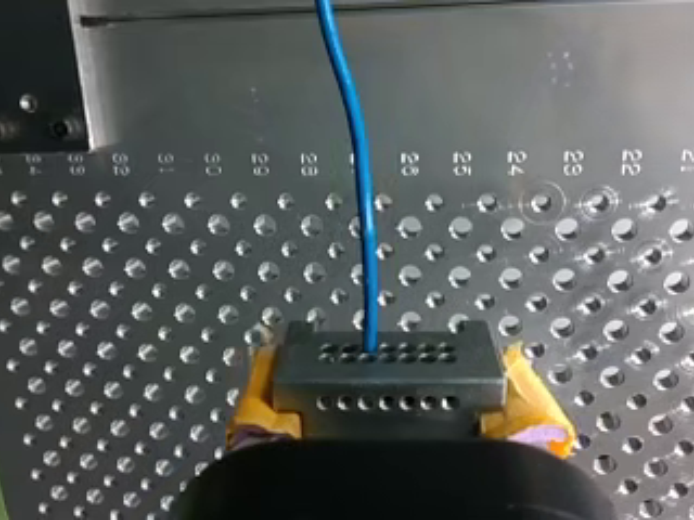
<question>Is the surface at 189,174 more distant from the camera than 6 inches?
[1] Yes
[2] No</question>
<answer>[1]</answer>
<question>How far away does the surface at 237,120 sit from the point where this was shot?
[1] 10.2 inches
[2] 1.6 inches
[3] 3.0 inches
[4] 5.5 inches</question>
<answer>[1]</answer>
<question>So how far away from us is the surface at 131,96 in this picture?
[1] 10.5 inches
[2] 45.9 inches
[3] 21.9 inches</question>
<answer>[1]</answer>
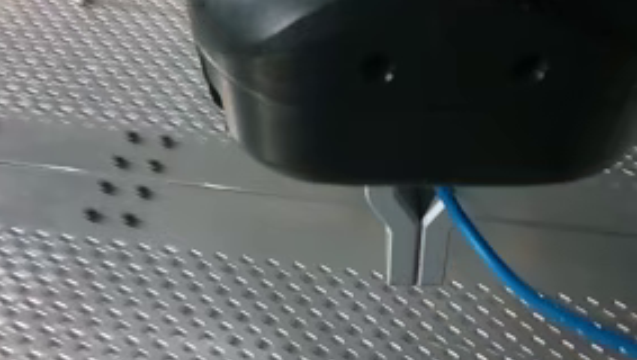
<question>Is the surface at 304,219 more distant from the camera than 10 inches?
[1] No
[2] Yes</question>
<answer>[2]</answer>
<question>How far away does the surface at 491,230 sit from the point where this was shot?
[1] 14.0 inches
[2] 21.1 inches</question>
<answer>[2]</answer>
<question>So how far away from us is the surface at 172,102 in this picture?
[1] 25.5 inches
[2] 47.4 inches</question>
<answer>[1]</answer>
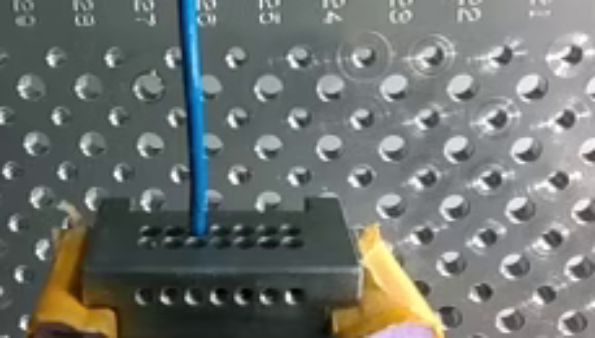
<question>Is the surface at 359,105 more distant from the camera than 6 inches?
[1] Yes
[2] No</question>
<answer>[1]</answer>
<question>How far away does the surface at 471,14 sit from the point where this was shot?
[1] 9.5 inches
[2] 20.1 inches</question>
<answer>[1]</answer>
<question>So how far away from us is the surface at 255,115 in this picture?
[1] 15.6 inches
[2] 6.4 inches
[3] 4.1 inches
[4] 10.0 inches</question>
<answer>[4]</answer>
